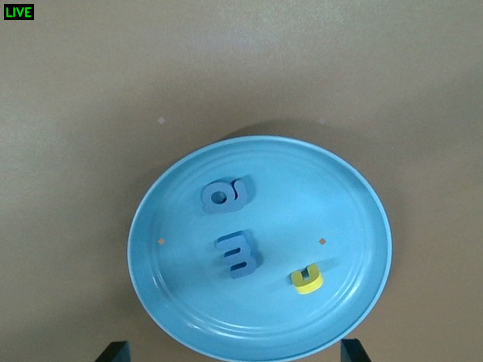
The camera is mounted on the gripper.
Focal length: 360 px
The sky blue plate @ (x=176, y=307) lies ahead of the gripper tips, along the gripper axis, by 0.132 m.
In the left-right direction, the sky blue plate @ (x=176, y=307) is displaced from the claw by 0.058 m to the left.
